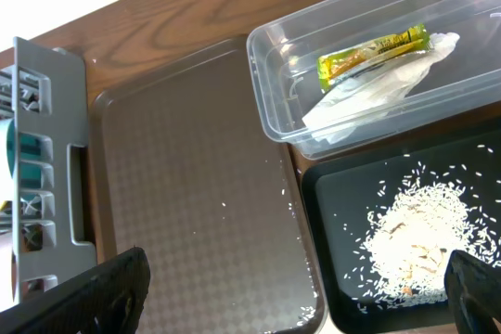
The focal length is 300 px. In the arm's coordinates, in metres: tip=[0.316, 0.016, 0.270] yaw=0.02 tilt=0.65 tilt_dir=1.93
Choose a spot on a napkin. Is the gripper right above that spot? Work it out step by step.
Napkin: at (371, 88)
Going straight down, the gripper lands at: (351, 236)
Offset right in the image ≈ 0.029 m
Offset up in the image ≈ 0.170 m
Image right, in the arm's axes = (cos(yaw), sin(yaw)) = (cos(0.02), sin(0.02)) = (1.000, 0.020)
Image up, in the arm's axes = (-sin(yaw), cos(yaw)) = (-0.020, 1.000)
Move = offset right * image right + offset up * image up = 0.029 * (1.000, 0.020) + 0.170 * (-0.020, 1.000) = (0.026, 0.171) m
New position = tip + move = (0.316, 0.016) + (0.026, 0.171) = (0.342, 0.187) m
Length of the move = sqrt(0.026^2 + 0.171^2) = 0.173 m
Lined up (within 0.02 m)? 0.173 >= 0.02, so no
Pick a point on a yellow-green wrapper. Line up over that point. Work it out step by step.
Yellow-green wrapper: at (371, 54)
Going straight down, the gripper lands at: (351, 236)
Offset right in the image ≈ 0.030 m
Offset up in the image ≈ 0.214 m
Image right, in the arm's axes = (cos(yaw), sin(yaw)) = (cos(0.02), sin(0.02)) = (1.000, 0.020)
Image up, in the arm's axes = (-sin(yaw), cos(yaw)) = (-0.020, 1.000)
Move = offset right * image right + offset up * image up = 0.030 * (1.000, 0.020) + 0.214 * (-0.020, 1.000) = (0.026, 0.215) m
New position = tip + move = (0.316, 0.016) + (0.026, 0.215) = (0.342, 0.231) m
Length of the move = sqrt(0.026^2 + 0.215^2) = 0.217 m
Already lined up (within 0.02 m)? 0.217 >= 0.02, so no
